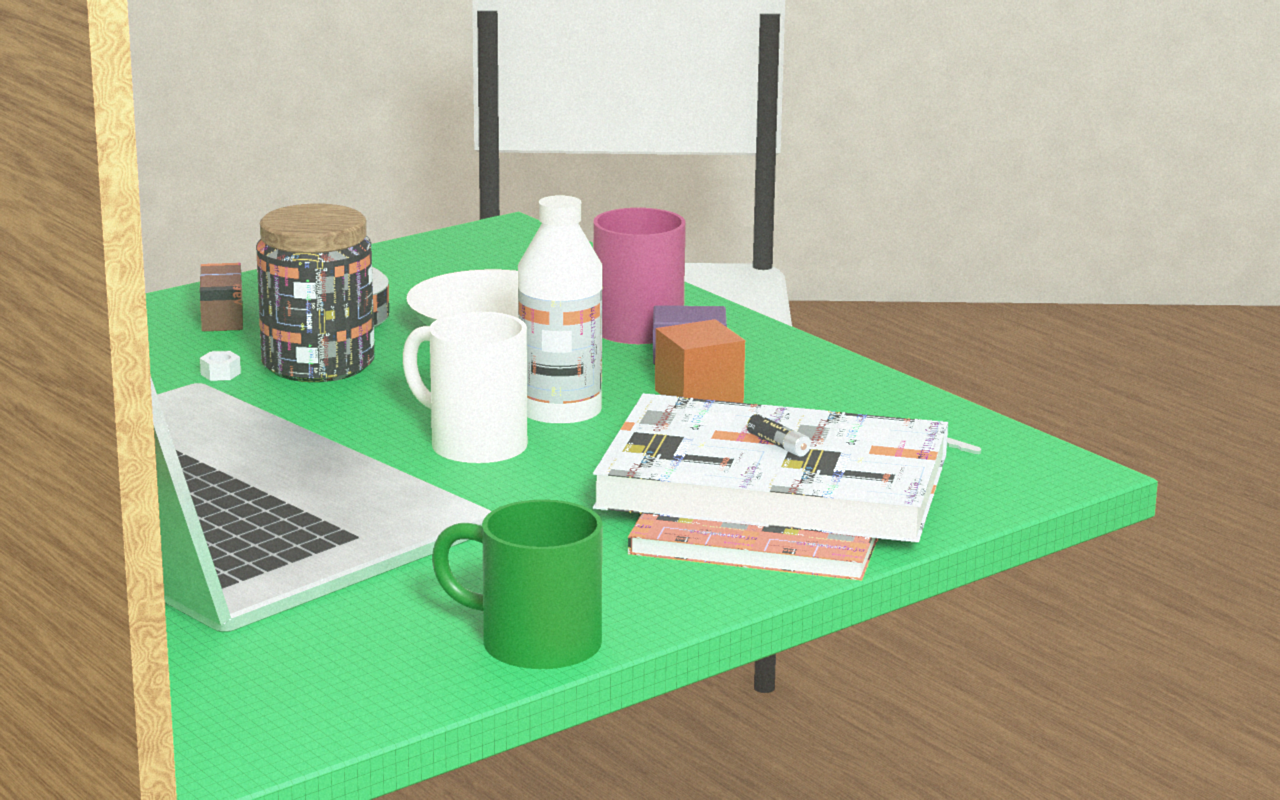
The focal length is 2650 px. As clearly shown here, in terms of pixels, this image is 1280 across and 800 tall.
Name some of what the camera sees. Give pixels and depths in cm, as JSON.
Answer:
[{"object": "mug", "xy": [533, 581], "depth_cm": 153.5}, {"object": "box", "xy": [221, 297], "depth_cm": 207.2}]

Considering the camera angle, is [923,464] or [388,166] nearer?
[923,464]

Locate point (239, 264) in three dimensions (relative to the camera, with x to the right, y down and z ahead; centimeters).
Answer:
(-32.1, -10.9, 212.4)

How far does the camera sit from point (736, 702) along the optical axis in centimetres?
347.8

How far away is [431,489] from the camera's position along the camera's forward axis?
69.62 inches

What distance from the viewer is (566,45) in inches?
141.07

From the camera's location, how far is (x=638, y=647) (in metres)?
1.583

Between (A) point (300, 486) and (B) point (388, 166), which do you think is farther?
(B) point (388, 166)

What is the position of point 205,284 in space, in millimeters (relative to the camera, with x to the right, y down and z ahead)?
(-341, -91, 2078)

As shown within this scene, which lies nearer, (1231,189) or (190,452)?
(190,452)

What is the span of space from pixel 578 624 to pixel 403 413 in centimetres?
41.5

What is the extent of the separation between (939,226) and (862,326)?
250 millimetres

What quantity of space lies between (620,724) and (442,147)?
1.708 m

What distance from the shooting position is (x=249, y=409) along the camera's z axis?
1.898 meters

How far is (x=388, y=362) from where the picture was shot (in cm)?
202.2

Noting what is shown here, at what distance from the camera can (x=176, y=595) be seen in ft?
5.289

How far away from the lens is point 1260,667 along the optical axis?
11.767ft

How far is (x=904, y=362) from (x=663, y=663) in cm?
311.3
